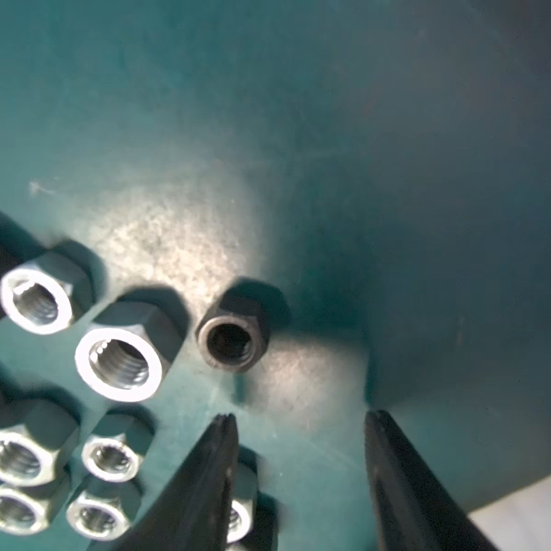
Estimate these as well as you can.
For the small silver nut at x=121, y=437, the width is 19 millimeters.
